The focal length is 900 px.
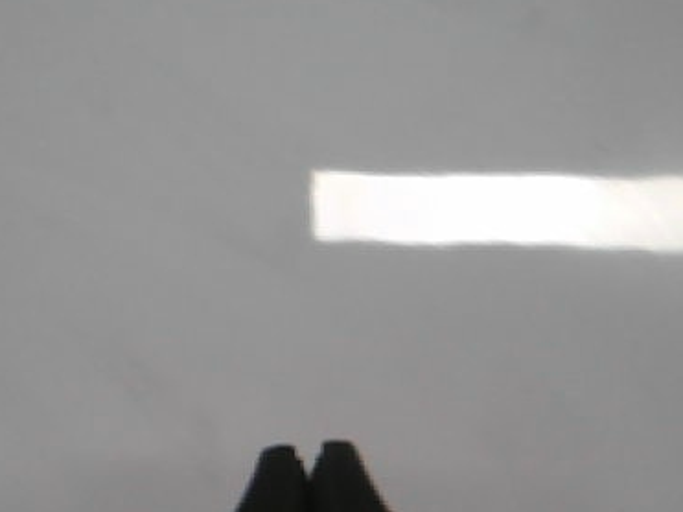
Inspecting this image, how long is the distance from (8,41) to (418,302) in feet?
0.440

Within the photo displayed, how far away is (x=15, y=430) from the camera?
0.199 m

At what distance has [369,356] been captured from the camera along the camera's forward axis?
0.197 metres

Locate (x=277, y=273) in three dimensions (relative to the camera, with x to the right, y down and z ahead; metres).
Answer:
(-0.015, 0.004, 0.207)

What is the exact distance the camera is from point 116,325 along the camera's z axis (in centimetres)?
20.7

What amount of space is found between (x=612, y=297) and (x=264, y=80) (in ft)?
0.326

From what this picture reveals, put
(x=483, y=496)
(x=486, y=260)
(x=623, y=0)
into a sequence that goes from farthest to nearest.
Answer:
(x=623, y=0) > (x=486, y=260) > (x=483, y=496)

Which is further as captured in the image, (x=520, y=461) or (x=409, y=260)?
(x=409, y=260)

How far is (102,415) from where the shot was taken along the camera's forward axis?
0.198 metres

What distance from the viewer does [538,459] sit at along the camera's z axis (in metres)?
0.184

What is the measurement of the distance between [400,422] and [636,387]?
0.049m

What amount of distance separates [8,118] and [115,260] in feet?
0.174

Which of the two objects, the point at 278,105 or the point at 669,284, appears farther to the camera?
the point at 278,105

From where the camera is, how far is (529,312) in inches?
7.78

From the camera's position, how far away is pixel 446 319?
0.199 m

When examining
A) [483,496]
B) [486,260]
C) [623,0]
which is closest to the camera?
[483,496]

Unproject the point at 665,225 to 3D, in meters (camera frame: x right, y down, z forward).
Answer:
(0.071, -0.007, 0.202)

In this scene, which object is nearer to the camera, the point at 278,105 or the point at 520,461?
the point at 520,461

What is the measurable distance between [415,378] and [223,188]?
2.60 inches

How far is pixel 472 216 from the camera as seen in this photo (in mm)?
208

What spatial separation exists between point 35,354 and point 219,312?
0.144 feet

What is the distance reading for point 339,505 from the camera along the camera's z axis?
94mm

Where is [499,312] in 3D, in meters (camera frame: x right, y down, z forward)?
(0.035, 0.012, 0.198)
